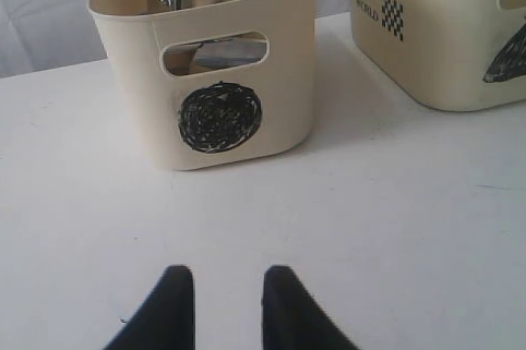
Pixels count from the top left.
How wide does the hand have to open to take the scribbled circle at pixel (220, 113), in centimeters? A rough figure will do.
7 cm.

